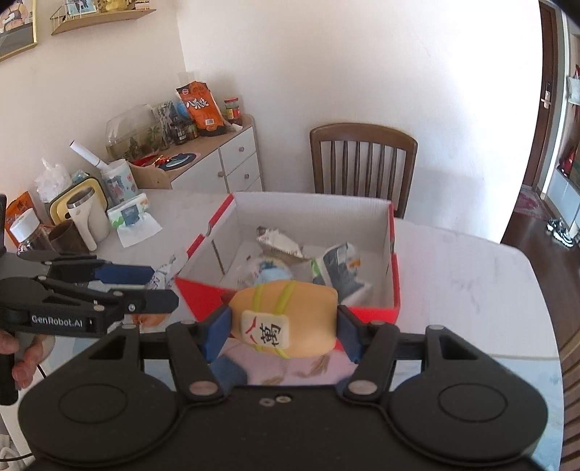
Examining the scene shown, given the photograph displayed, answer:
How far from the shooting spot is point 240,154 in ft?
3.713

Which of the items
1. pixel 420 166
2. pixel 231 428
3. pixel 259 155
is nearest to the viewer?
pixel 231 428

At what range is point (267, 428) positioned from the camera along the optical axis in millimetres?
44

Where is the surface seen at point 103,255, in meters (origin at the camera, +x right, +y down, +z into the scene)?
(-0.443, 0.020, 0.556)

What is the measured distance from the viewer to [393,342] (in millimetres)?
78

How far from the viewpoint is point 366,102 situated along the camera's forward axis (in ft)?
3.106

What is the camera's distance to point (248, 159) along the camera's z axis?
3.934 feet

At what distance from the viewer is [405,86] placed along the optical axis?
835 mm

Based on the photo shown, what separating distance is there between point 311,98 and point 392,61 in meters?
0.382

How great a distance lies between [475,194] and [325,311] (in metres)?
1.234

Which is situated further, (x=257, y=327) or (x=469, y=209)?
(x=469, y=209)

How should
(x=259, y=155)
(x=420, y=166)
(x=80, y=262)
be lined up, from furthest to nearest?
(x=259, y=155)
(x=420, y=166)
(x=80, y=262)

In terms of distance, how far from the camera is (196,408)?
0.049 metres

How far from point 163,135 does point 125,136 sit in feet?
0.643

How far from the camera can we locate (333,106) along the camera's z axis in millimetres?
1009

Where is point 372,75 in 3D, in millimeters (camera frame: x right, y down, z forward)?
(346, -670, 860)

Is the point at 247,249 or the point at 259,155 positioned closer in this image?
the point at 247,249

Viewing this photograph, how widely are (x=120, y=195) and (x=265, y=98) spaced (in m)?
0.757

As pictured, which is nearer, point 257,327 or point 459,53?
point 257,327

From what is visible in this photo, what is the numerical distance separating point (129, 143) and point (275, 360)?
920 mm

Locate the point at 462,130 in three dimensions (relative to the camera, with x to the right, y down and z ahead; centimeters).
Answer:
(72.3, -47.2, 84.5)

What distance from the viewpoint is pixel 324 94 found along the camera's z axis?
3.238 feet

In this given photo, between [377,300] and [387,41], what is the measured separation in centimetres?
95.7
